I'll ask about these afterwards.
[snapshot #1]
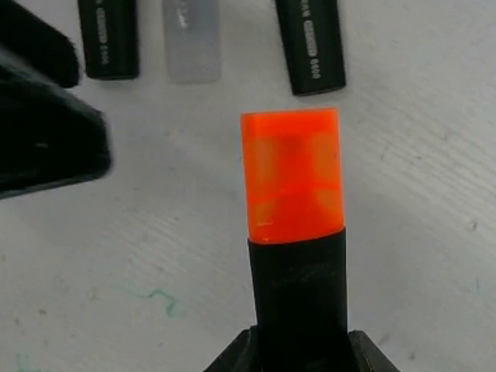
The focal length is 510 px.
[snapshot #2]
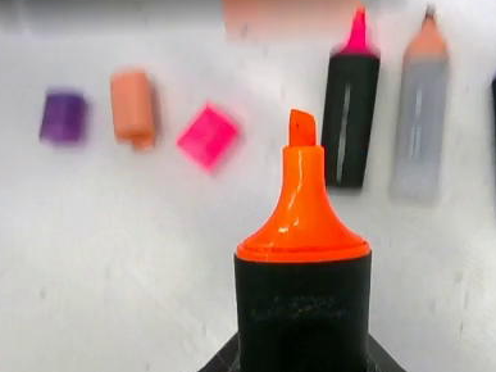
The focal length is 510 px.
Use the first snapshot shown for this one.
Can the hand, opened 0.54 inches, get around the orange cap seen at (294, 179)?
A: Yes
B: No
B: No
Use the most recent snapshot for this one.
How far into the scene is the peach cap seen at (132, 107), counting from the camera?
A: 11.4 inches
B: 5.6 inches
A: 11.4 inches
